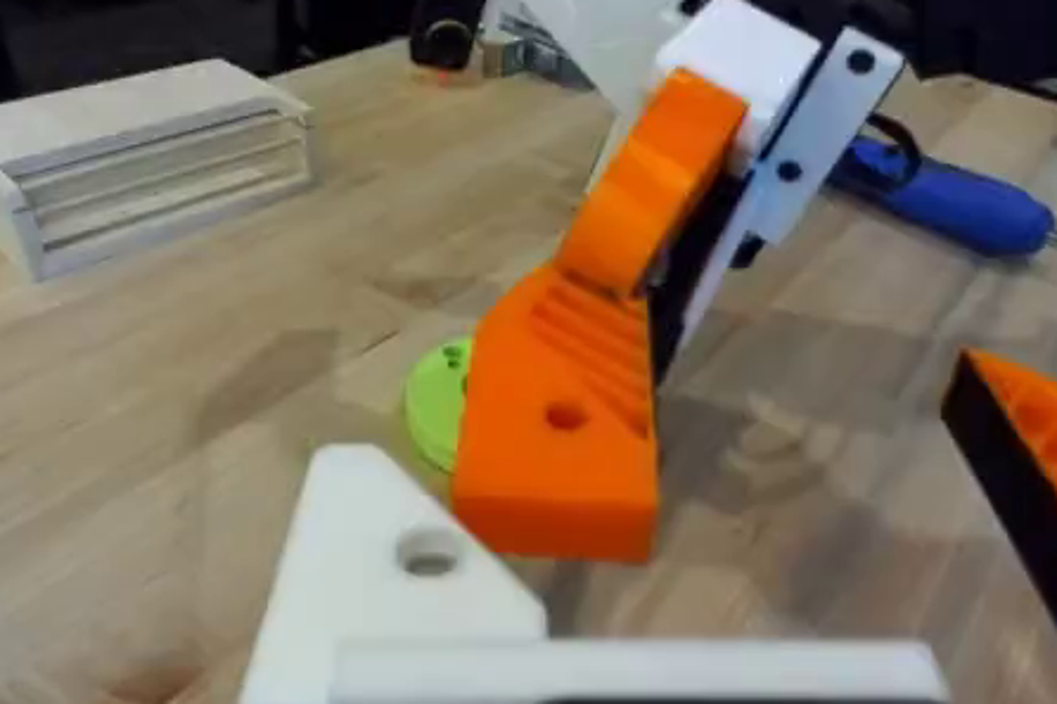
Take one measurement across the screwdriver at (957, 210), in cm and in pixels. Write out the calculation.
Actual span: about 4.5 cm
Endpoints: (946, 235), (974, 173)
Span in the image = sqrt((974 - 946)^2 + (235 - 173)^2) = 68 px
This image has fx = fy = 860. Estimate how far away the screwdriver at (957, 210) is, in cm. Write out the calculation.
Depth = focal length * actual span / span in the image = 860 * 4.5 / 68 = 56.9 cm
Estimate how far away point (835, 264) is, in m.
0.558
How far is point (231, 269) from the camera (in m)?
0.487
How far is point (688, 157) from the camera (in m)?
0.186
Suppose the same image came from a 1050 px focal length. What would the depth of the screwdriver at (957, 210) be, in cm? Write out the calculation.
Depth = focal length * actual span / span in the image = 1050 * 4.5 / 68 = 69.5 cm
